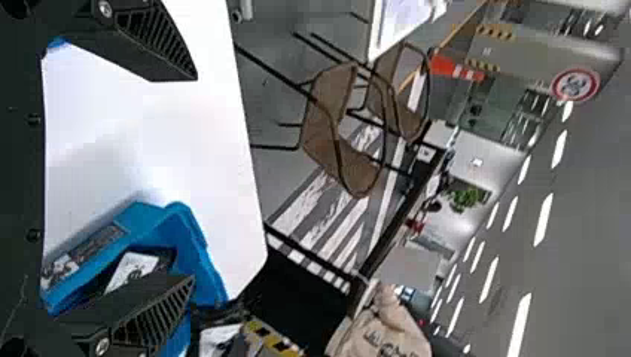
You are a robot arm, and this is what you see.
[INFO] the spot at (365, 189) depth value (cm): 164
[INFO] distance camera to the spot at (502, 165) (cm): 853
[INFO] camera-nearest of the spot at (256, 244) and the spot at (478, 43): spot at (256, 244)
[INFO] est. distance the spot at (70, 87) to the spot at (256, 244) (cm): 55
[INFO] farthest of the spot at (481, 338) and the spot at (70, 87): spot at (481, 338)
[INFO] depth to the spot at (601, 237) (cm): 373
